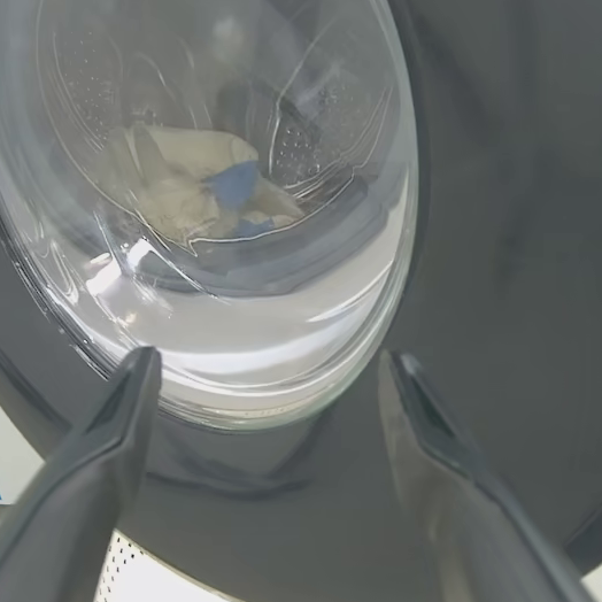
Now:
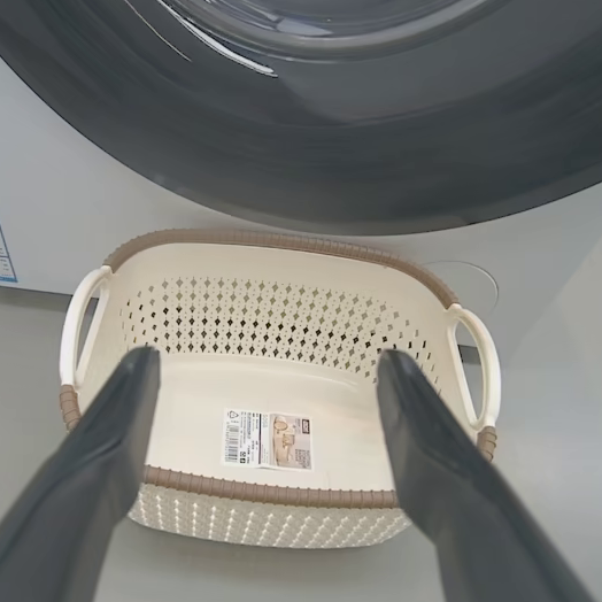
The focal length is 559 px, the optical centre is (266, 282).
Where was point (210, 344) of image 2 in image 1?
hidden
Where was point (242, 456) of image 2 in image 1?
out of view
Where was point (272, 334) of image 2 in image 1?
hidden
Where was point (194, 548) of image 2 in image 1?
out of view
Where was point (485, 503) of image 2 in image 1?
on the gripper
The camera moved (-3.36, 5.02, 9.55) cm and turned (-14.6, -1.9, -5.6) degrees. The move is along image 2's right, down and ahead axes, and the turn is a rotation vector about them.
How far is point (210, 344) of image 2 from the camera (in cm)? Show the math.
Match in image 1: hidden, so can't triangulate
Depth by eye ~ 54.3 cm
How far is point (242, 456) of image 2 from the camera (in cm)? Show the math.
Match in image 1: out of view, so can't triangulate
Depth by eye ~ 48.2 cm
